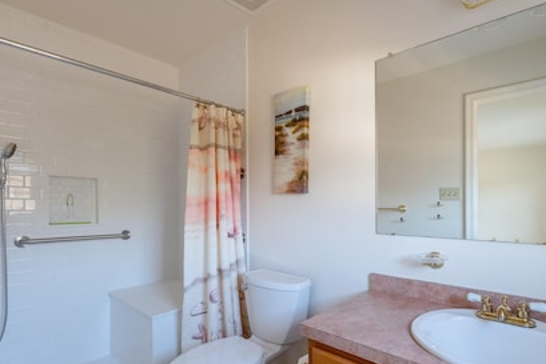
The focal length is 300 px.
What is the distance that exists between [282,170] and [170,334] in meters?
1.23

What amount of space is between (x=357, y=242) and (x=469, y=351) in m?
0.66

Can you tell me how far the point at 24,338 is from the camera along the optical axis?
1890 millimetres

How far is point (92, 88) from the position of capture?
2358 mm

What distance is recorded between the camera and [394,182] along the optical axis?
1.39 m

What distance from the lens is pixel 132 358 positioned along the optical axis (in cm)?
191

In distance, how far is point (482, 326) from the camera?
92cm

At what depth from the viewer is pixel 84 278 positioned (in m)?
2.17

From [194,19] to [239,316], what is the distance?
2.00 metres

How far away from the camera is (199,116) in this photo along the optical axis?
6.41 ft

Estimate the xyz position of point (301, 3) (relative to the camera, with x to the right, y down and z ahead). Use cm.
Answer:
(18, -102, 186)

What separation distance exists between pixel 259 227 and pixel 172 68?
1750mm

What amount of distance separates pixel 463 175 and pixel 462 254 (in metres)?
0.33

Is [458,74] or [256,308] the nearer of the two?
[458,74]

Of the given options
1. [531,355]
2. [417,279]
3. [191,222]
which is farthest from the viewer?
[191,222]

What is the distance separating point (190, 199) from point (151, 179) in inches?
36.2

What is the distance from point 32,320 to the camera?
1.93 m

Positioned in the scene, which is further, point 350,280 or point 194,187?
point 194,187

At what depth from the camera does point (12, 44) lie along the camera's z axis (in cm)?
150

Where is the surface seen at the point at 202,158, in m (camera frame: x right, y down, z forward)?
(-0.43, -0.13, 1.91)

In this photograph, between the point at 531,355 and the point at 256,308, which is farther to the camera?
the point at 256,308

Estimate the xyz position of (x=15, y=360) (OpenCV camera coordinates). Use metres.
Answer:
(-1.60, 1.13, 1.84)

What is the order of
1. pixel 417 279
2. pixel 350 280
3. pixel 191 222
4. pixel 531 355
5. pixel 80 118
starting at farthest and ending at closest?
pixel 80 118 → pixel 191 222 → pixel 350 280 → pixel 417 279 → pixel 531 355
